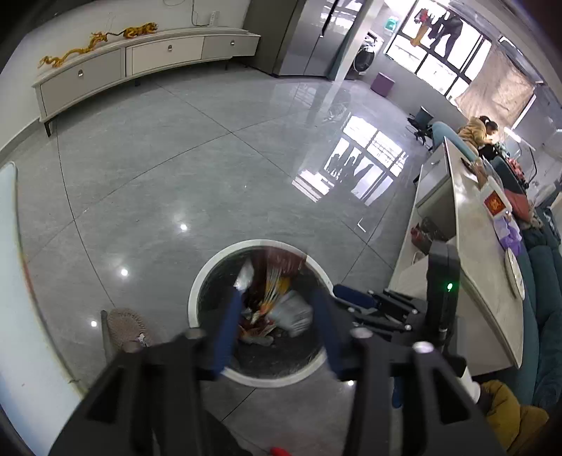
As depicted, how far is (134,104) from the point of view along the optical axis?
908mm

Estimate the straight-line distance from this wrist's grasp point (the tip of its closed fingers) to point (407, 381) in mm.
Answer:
91

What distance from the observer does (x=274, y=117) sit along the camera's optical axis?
3.776ft

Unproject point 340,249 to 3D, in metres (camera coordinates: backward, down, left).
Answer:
(-0.788, 0.048, -0.237)

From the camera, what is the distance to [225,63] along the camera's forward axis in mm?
1527

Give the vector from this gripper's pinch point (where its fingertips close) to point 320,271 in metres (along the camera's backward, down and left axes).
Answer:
(-0.259, 0.030, -0.080)

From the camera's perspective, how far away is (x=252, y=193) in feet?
2.615

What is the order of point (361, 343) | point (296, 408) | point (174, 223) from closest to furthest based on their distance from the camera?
point (361, 343)
point (296, 408)
point (174, 223)

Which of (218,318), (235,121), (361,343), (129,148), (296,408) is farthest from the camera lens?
(235,121)

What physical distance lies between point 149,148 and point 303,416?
1.142 metres

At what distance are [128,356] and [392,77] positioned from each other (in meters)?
4.015

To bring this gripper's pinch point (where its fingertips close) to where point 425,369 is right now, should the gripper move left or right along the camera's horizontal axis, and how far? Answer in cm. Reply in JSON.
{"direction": "right", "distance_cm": 5.7}

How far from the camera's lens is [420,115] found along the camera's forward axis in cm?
223.7

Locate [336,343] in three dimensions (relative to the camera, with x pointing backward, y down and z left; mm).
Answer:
(-81, 45, -25)

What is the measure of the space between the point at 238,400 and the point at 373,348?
55.6cm

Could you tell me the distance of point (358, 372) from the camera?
0.066 metres

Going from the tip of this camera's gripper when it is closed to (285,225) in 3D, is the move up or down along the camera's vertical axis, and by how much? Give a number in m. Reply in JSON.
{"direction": "up", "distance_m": 0.075}

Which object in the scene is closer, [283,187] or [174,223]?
[174,223]

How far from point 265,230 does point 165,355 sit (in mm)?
664

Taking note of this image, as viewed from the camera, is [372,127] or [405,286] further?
[372,127]

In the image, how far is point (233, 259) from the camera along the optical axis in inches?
14.58

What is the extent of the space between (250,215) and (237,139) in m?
0.442

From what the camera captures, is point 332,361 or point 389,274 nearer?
point 332,361

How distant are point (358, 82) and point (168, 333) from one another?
379.7cm

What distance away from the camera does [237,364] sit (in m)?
0.312

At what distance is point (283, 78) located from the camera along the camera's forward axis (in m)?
1.632

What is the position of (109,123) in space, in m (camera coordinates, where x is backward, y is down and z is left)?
(-0.781, -0.611, 0.912)
